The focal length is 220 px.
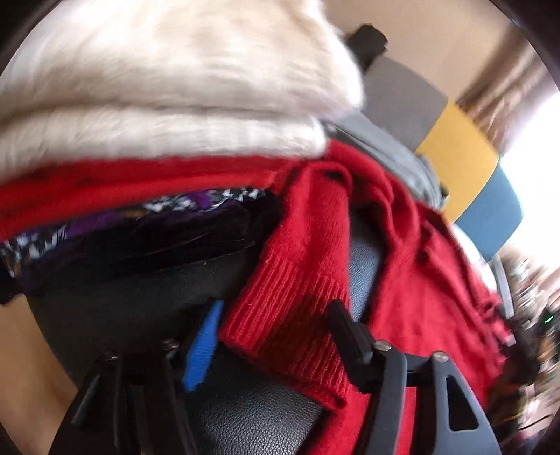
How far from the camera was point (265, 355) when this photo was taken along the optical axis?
9.9 cm

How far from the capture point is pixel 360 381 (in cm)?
6.0

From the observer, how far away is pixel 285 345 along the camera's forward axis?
103 millimetres

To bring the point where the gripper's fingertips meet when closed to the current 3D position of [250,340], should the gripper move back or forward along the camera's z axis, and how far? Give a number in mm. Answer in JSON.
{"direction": "back", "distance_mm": 30}

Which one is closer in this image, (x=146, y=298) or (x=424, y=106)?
(x=146, y=298)

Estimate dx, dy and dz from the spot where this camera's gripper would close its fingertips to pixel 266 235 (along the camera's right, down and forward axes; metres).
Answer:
(-0.006, -0.041, 0.011)

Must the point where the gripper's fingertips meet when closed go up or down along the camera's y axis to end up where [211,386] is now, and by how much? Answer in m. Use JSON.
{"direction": "down", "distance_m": 0.041}

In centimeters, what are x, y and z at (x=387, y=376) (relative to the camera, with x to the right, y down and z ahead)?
(3.4, 4.0, 5.0)

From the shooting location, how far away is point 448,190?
713mm

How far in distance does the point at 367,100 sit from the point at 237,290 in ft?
3.177

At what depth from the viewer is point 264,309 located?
0.365 feet

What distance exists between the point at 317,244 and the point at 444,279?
182mm

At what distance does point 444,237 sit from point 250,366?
314 mm

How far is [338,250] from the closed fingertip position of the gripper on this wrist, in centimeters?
5.4

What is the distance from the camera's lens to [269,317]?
11.0cm

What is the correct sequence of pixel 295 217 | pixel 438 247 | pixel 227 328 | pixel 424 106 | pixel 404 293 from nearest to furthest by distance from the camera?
pixel 227 328
pixel 295 217
pixel 404 293
pixel 438 247
pixel 424 106

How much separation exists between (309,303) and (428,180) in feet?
2.649

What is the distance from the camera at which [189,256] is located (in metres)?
0.119

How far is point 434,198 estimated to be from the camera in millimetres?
638

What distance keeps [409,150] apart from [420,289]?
0.813 m

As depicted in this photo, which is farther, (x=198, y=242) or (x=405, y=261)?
(x=405, y=261)

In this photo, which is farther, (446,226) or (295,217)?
(446,226)

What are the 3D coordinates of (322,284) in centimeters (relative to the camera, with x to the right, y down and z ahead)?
(2.8, 2.3, 12.4)

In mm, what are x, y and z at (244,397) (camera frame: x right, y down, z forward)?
(-17, 84, 96)

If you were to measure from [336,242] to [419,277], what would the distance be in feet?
0.438

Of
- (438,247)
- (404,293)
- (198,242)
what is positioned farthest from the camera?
(438,247)

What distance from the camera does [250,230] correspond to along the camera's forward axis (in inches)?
5.40
